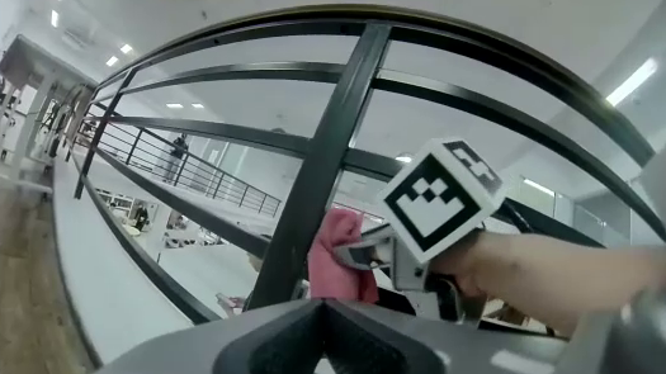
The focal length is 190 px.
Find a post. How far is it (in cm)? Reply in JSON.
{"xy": [322, 157], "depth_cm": 25.7}
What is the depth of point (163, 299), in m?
1.896
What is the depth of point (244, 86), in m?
3.729
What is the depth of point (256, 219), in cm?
626.8
